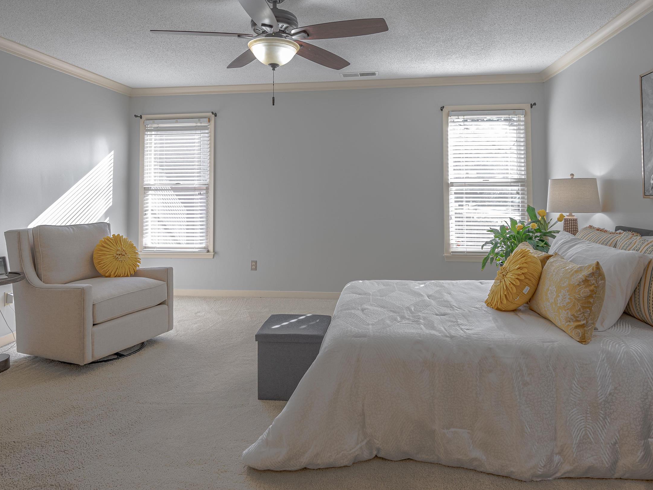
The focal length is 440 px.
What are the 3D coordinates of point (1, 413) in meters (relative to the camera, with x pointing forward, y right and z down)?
(2.61, -1.90, 0.99)

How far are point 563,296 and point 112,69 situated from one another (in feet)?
15.5

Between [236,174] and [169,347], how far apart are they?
8.00 ft

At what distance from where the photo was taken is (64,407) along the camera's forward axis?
8.79 feet

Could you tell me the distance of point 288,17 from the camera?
274 cm

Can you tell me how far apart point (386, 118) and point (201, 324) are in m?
3.11

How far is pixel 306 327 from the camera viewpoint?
278 cm

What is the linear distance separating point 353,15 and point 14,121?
10.2 ft

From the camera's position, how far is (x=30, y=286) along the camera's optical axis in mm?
3330

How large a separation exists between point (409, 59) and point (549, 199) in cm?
191

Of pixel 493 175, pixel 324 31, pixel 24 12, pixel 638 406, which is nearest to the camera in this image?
pixel 638 406

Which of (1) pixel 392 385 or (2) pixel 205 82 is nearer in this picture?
(1) pixel 392 385

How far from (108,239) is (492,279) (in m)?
4.09

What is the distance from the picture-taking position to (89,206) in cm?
491

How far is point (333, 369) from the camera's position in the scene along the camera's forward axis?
2.03m

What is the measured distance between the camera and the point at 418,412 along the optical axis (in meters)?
2.00

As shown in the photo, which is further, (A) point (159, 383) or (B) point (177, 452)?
(A) point (159, 383)

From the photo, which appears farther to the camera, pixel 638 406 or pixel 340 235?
pixel 340 235

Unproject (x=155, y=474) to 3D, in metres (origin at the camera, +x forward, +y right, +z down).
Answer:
(2.01, -0.77, 1.04)

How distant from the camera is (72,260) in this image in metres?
3.65

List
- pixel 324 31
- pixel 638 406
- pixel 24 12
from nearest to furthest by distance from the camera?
pixel 638 406
pixel 324 31
pixel 24 12

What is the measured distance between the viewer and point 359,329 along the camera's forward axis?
2187 mm

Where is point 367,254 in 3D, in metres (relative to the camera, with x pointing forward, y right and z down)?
(5.27, 0.50, 0.11)
